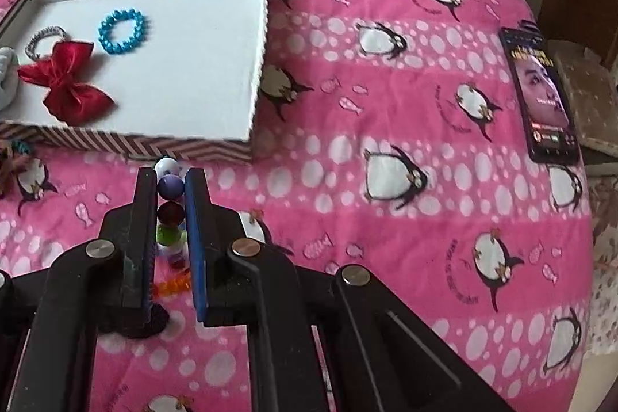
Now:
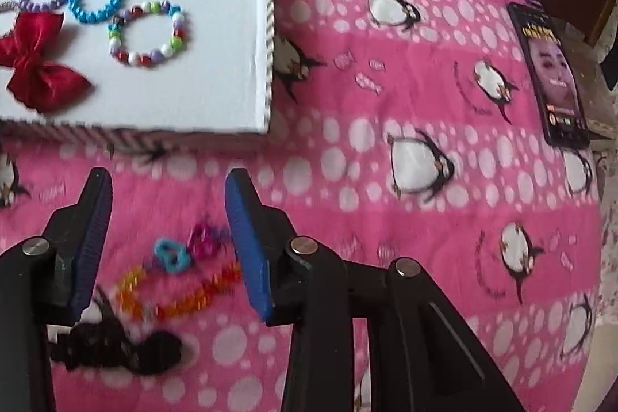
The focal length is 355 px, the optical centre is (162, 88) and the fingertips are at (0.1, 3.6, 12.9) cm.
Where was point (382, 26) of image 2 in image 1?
[368, 55]
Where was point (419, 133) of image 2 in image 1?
[395, 149]
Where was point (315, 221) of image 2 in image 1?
[292, 220]
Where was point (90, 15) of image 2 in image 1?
[116, 46]
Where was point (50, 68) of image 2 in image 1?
[80, 88]
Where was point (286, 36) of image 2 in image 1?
[280, 65]
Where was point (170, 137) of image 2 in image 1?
[171, 145]
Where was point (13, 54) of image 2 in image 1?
[49, 76]
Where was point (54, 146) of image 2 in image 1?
[79, 153]
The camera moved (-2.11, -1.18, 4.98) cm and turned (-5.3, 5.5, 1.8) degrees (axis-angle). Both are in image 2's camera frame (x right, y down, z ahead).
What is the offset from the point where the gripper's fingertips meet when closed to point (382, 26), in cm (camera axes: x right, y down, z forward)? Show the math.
Same point in image 1: (368, 55)
Lens distortion: too large to triangulate
Estimated depth ≈ 25.0 cm
Right of the camera ≈ 18.1 cm
Down from the camera ≈ -5.1 cm
From the fingertips = (right, down, depth) − fingertips = (18.1, -5.1, 25.0) − (0.1, 3.6, 12.9) = (18.0, -8.7, 12.1) cm
Is that point where the fingertips would close? no
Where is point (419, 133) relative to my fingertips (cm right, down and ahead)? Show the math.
Same point in image 1: (395, 149)
Lens distortion: too large to triangulate
Estimated depth ≈ 19.8 cm
Right of the camera ≈ 17.9 cm
Down from the camera ≈ 3.1 cm
From the fingertips = (right, down, depth) − fingertips = (17.9, 3.1, 19.8) − (0.1, 3.6, 12.9) = (17.8, -0.5, 6.9) cm
Is that point where the fingertips would close? no
